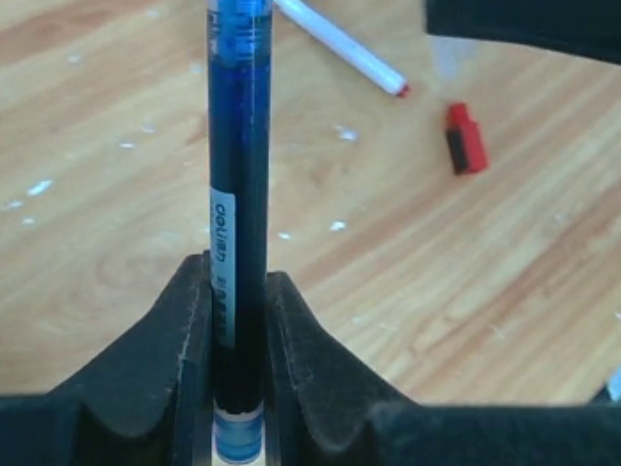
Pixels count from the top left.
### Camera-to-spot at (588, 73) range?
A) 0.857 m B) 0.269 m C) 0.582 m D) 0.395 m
D)

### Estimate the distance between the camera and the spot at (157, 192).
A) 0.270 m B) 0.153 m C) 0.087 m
A)

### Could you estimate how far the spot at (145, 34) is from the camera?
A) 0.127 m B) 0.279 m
B)

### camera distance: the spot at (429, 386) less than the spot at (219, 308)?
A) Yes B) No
B)

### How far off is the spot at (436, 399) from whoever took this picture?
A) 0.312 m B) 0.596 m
A)

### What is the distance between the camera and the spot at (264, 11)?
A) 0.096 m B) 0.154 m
A)

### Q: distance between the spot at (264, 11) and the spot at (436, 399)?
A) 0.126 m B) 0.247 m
B)

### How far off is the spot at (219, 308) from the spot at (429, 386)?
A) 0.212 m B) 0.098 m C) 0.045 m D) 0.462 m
A)

